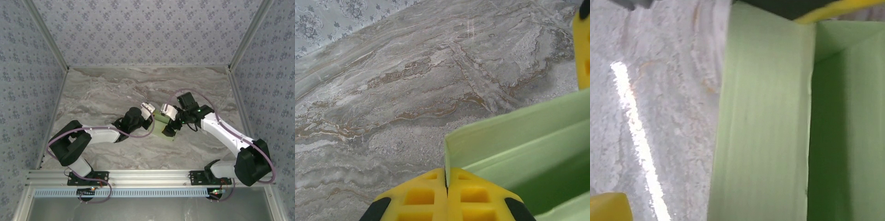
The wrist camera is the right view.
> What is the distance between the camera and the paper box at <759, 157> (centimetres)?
11.3 cm.
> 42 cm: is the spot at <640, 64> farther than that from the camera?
No.
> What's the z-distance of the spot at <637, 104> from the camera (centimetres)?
24.3 cm.
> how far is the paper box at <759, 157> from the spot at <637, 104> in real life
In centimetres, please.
15.6 cm.
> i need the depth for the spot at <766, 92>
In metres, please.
0.118 m.
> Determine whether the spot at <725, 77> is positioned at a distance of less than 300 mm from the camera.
Yes.
